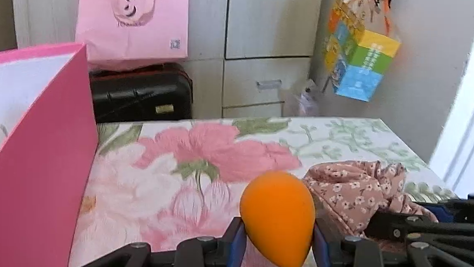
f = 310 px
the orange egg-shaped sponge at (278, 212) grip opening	35 mm
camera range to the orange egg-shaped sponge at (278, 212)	138 mm
